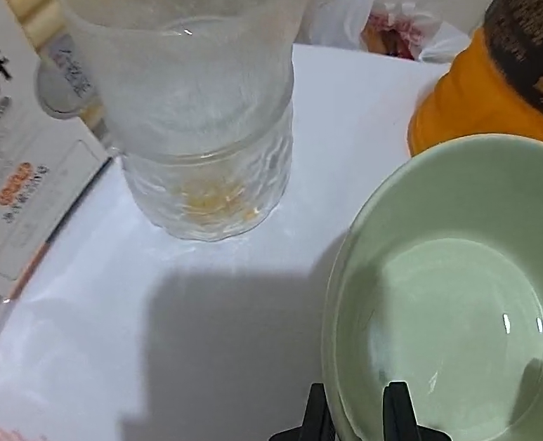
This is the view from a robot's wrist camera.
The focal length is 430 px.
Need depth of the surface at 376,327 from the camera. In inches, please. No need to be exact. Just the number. 6
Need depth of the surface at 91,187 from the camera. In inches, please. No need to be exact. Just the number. 8
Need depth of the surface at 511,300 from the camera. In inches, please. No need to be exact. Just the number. 6
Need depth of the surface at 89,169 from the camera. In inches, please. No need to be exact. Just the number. 8
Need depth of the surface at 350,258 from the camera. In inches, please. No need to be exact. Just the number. 4
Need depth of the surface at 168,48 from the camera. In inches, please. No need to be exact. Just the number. 4
